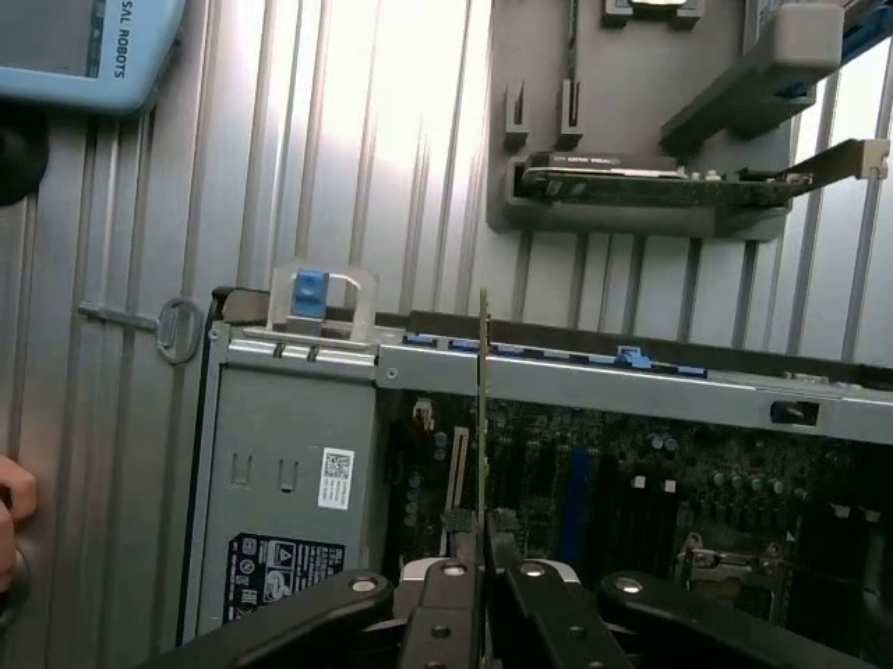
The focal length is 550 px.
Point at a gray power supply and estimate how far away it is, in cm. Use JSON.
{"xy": [286, 475], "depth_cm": 23.3}
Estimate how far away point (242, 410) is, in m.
0.23
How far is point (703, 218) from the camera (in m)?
0.38
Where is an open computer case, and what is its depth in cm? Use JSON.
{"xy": [558, 367], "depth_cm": 22.4}
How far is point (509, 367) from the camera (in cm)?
22.3
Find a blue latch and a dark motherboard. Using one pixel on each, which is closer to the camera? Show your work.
Blue latch: pixel (307, 293), depth ~ 23.0 cm
Dark motherboard: pixel (655, 487), depth ~ 36.1 cm
Comparison: 23.0 < 36.1
Closer to the camera: blue latch
